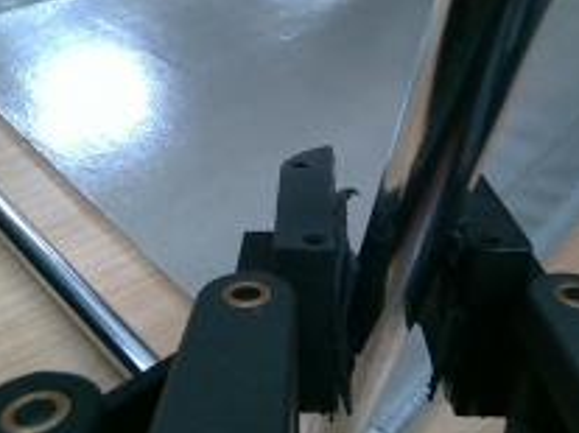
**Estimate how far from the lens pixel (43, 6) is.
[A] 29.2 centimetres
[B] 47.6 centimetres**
A

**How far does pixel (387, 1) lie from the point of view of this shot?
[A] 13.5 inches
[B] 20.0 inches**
A

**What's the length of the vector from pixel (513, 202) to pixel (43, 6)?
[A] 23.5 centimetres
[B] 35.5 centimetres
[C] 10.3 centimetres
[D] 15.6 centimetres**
A

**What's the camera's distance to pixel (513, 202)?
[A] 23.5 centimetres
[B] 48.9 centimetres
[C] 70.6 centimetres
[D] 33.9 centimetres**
A

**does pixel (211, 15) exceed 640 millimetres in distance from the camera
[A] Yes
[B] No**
B

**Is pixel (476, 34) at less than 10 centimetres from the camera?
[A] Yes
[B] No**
A

